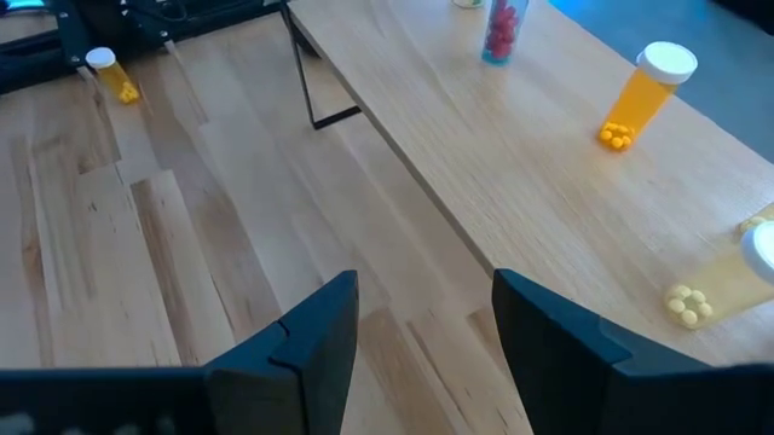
the white cap at column 668, row 61 width across	26 mm
nearer of the white-capped yellow bottle at column 729, row 285 and the white cap at column 668, row 61	the white-capped yellow bottle
